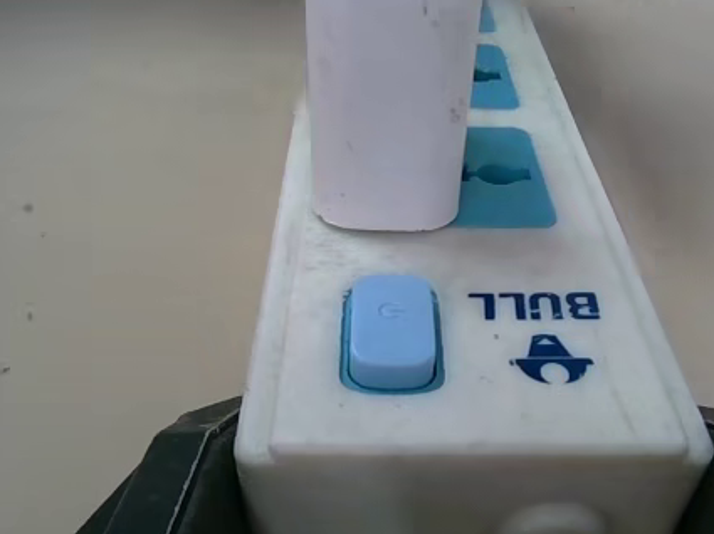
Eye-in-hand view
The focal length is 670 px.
Prompt: Suppose the power strip gets nudged to the left in the picture; would it end up more centred? Format: JSON
Response: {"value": "yes"}

Prompt: Compared with panning right, does panning the camera left carry more or less chance of the power strip blocking the middle of the view? Format: JSON
Response: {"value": "less"}

